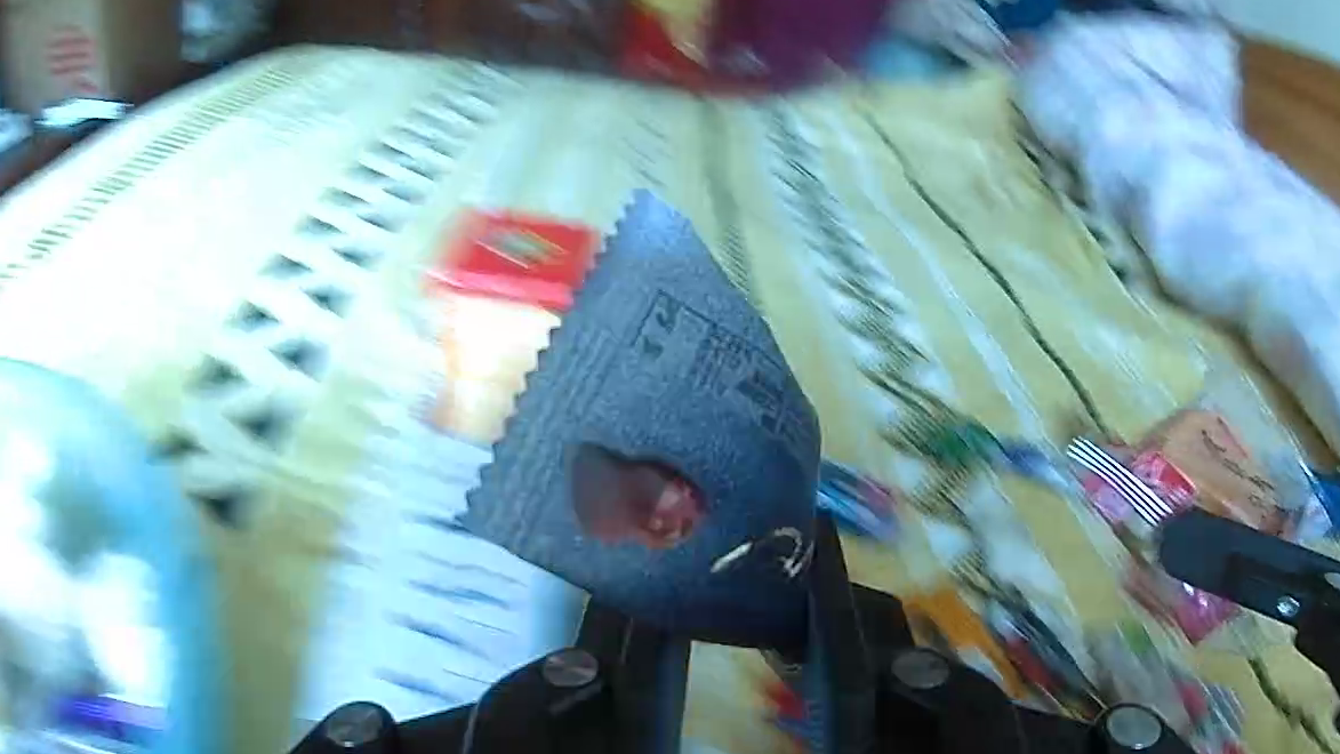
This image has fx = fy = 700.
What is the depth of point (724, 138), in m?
1.036
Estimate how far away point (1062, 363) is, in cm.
67.7
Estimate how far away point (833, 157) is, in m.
1.076
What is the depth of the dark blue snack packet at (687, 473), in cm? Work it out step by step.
Physical span ≈ 4.1 cm
Opposite edges: (611, 611), (769, 328)
Span in pixels = √((769 − 611)² + (611 − 328)²) = 324 px
Distance from the camera = focal length × physical span ÷ span in pixels = 700 × 4.1 ÷ 324 = 8.9 cm
